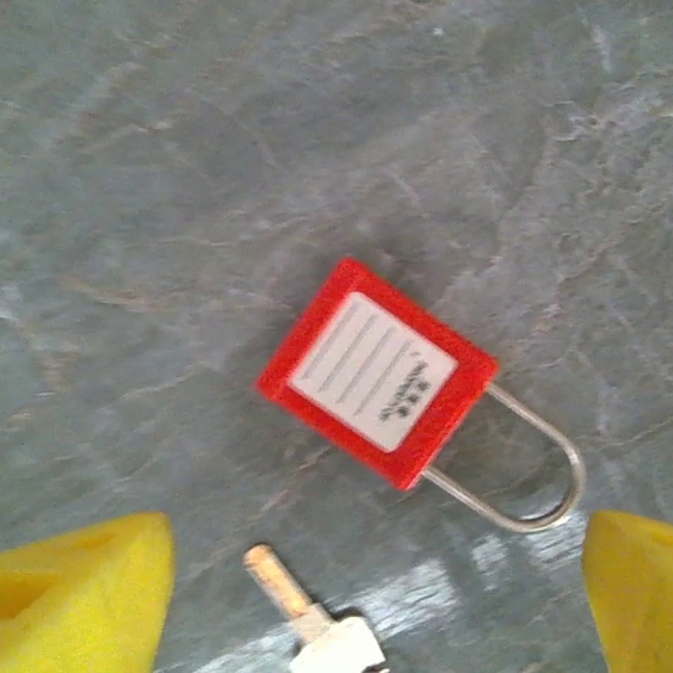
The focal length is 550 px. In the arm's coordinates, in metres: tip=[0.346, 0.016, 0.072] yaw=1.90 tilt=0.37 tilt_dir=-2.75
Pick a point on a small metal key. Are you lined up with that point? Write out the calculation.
Small metal key: pixel (341, 645)
Spot straight below the gripper: (382, 468)
Error right in the picture ~ -0.012 m
Error up in the picture ~ -0.058 m
Picture right, in the arm's axes = (cos(yaw), sin(yaw)) = (cos(1.90), sin(1.90)) = (-0.323, 0.946)
Picture up, in the arm's axes = (-sin(yaw), cos(yaw)) = (-0.946, -0.323)
Move = error right * picture right + error up * picture up = -0.012 * (-0.323, 0.946) + (-0.058) * (-0.946, -0.323) = (0.059, 0.007) m
Target = tip + move = (0.346, 0.016) + (0.059, 0.007) = (0.405, 0.023) m
Length of the move = sqrt(0.059**2 + 0.007**2) = 0.059 m
Lined up (within 0.02 m)? 0.059 >= 0.02, so no
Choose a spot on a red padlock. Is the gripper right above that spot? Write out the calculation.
Red padlock: pixel (366, 368)
Spot straight below the gripper: (382, 468)
Error right in the picture ~ -0.004 m
Error up in the picture ~ 0.025 m
Picture right, in the arm's axes = (cos(yaw), sin(yaw)) = (cos(1.90), sin(1.90)) = (-0.323, 0.946)
Picture up, in the arm's axes = (-sin(yaw), cos(yaw)) = (-0.946, -0.323)
Move = error right * picture right + error up * picture up = -0.004 * (-0.323, 0.946) + 0.025 * (-0.946, -0.323) = (-0.022, -0.012) m
Target = tip + move = (0.346, 0.016) + (-0.022, -0.012) = (0.324, 0.004) m
Length of the move = sqrt((-0.022)**2 + (-0.012)**2) = 0.025 m
Lined up (within 0.02 m)? 0.025 >= 0.02, so no
